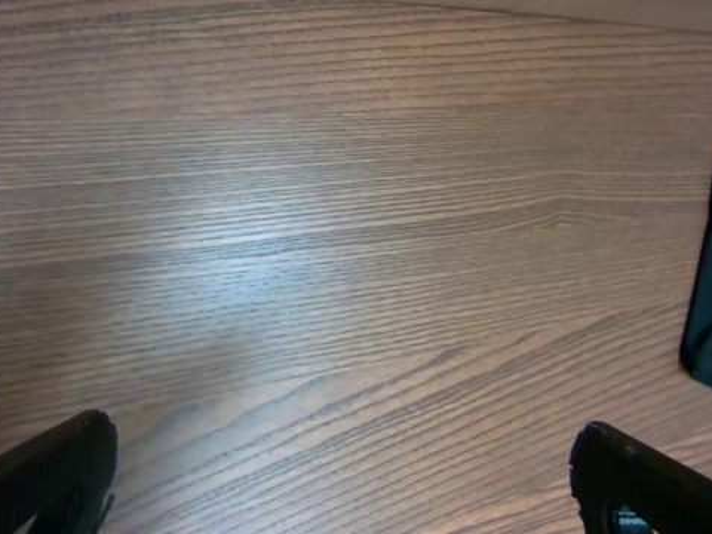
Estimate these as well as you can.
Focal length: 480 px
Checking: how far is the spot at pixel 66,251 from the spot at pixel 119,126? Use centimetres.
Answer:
7.8 centimetres
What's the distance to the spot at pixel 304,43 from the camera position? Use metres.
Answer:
0.323 metres
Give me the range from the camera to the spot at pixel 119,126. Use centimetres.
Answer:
27.7 centimetres
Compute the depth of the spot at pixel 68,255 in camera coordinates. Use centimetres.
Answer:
26.3 centimetres
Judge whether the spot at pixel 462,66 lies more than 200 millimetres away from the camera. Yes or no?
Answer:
Yes
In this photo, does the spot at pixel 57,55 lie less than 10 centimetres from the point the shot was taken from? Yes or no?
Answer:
No
